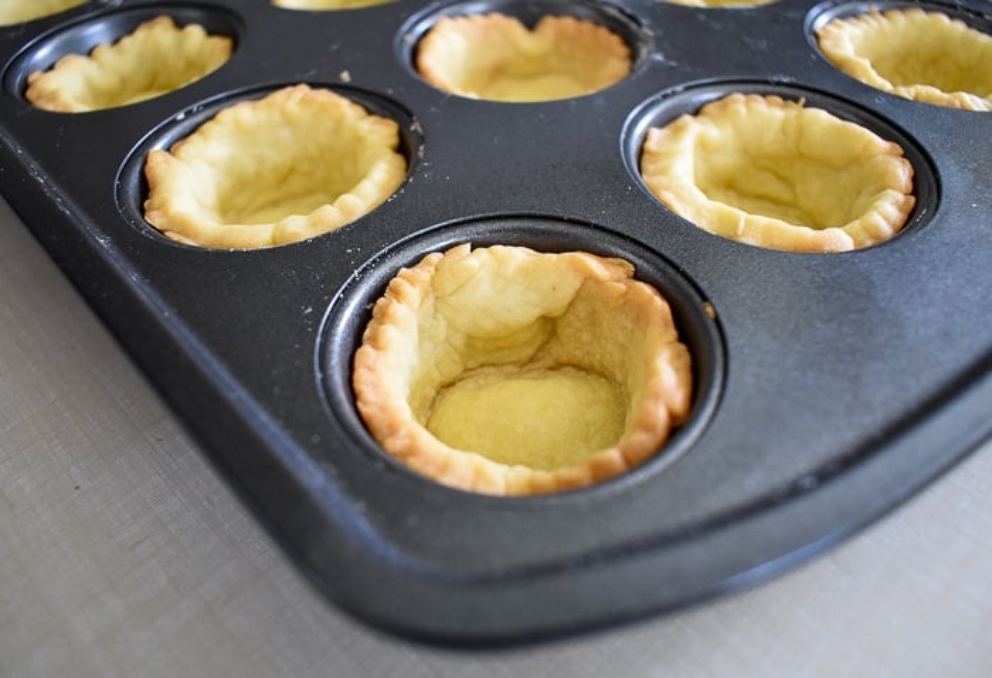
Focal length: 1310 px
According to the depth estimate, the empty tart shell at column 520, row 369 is 25.4 centimeters from the camera.
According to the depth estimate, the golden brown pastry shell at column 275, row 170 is 29.0 centimeters from the camera.
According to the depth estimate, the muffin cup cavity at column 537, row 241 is 24.7 centimeters from the camera.
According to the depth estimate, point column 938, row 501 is 22.7 centimeters from the camera.
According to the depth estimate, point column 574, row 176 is 25.5 centimeters from the camera.
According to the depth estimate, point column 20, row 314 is 27.0 centimeters from the camera.
